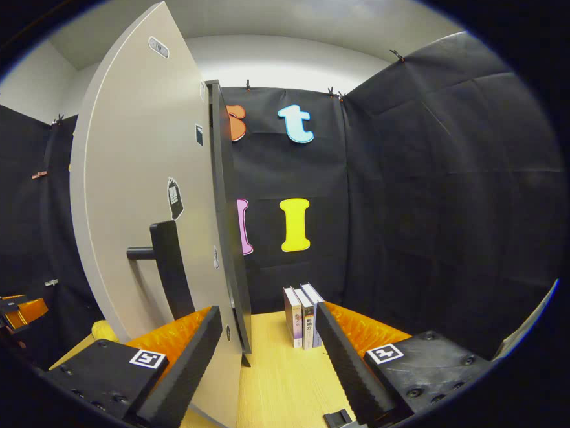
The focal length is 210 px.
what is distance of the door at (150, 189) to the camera 0.180 m.
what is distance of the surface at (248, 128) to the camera 1.052 m.
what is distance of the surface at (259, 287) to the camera 1.123 m.
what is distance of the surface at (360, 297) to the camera 1.128 m.
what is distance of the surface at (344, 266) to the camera 1.279 m.
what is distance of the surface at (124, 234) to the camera 0.132 m.
